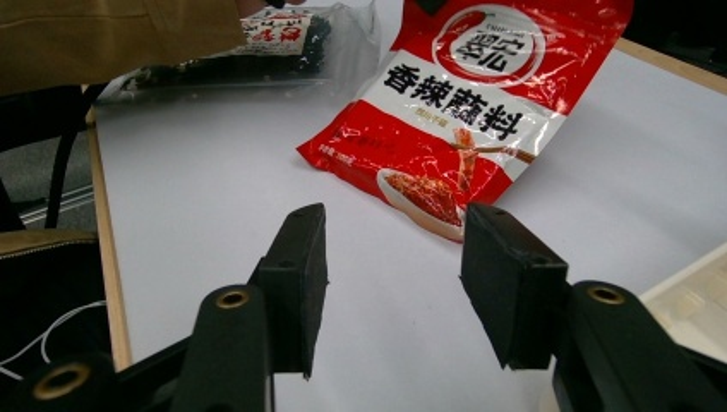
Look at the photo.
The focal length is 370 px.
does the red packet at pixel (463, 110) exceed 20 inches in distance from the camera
No.
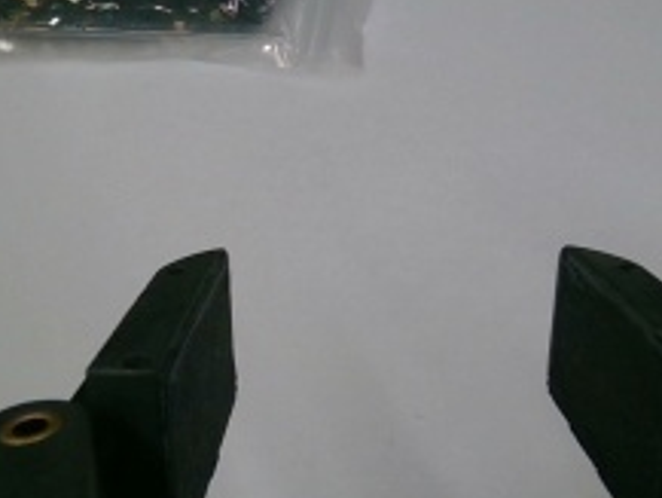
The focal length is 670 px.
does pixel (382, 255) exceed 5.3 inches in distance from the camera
Yes.
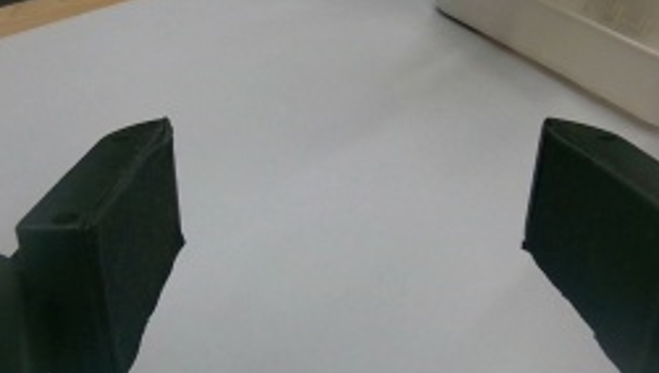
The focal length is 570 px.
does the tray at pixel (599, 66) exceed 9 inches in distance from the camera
Yes.
